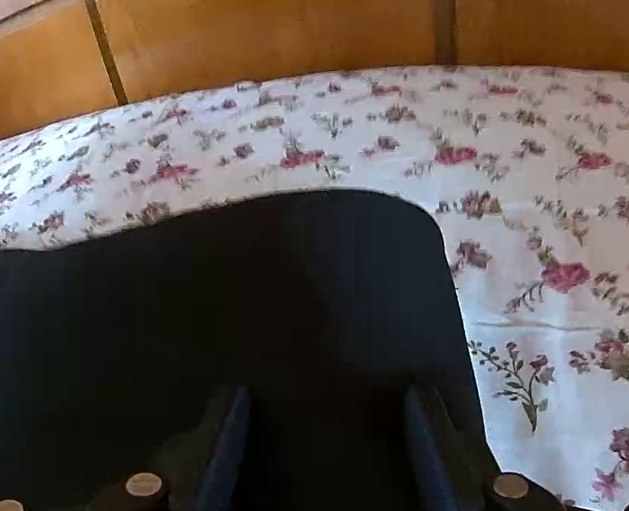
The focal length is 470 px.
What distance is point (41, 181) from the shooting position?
14.90 inches

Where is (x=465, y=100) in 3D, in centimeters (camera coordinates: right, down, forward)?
(12.5, -12.9, 36.3)

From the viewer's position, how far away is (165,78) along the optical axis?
20.39 inches

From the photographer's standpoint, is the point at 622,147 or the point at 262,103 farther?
the point at 262,103

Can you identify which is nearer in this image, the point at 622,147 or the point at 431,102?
the point at 622,147

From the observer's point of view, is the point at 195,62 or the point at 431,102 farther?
the point at 195,62

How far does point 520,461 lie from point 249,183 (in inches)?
9.03

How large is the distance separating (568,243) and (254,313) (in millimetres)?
165

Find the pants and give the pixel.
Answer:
(177,319)

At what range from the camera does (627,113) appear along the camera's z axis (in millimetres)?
335

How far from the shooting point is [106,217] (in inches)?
11.92

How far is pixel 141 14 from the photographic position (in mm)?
465

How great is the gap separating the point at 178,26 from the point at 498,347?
0.48m

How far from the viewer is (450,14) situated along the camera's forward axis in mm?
444

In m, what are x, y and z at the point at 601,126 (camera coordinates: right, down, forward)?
(0.229, -0.105, 0.318)

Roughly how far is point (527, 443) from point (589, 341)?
0.06 m

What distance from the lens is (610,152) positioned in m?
0.29

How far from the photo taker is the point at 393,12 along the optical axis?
0.45 metres
